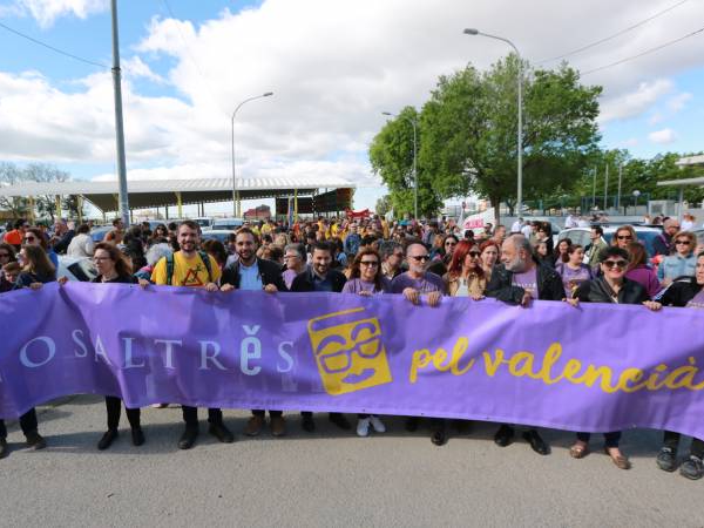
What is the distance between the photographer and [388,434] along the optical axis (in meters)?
4.00

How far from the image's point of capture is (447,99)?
35.8m

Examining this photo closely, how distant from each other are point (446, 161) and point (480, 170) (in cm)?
287

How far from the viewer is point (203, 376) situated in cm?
383

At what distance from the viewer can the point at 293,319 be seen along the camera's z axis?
12.6 feet

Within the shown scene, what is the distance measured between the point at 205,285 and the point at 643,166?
9129cm

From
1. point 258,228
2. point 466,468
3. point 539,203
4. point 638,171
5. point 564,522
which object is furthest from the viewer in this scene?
point 638,171

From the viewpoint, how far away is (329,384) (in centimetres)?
385

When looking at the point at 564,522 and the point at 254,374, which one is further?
the point at 254,374

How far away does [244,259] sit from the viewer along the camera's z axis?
4.20 meters

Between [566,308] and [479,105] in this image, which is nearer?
[566,308]

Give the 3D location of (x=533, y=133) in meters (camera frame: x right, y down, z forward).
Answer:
(13.01, -9.47, 34.31)

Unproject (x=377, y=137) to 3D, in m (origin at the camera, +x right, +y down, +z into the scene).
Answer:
(3.15, -16.43, 60.10)

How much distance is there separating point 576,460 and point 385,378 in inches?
61.4

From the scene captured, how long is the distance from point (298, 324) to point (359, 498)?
55.1 inches

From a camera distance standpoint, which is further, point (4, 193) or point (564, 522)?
point (4, 193)

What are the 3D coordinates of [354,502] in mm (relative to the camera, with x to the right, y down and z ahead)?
(13, 1580, 3040)

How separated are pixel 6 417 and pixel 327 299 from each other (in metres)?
2.79

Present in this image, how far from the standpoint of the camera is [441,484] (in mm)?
3287

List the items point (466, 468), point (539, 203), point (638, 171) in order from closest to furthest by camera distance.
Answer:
point (466, 468), point (539, 203), point (638, 171)

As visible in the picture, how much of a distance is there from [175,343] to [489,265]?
3574 mm

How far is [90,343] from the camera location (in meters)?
3.83

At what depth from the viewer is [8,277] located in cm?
445
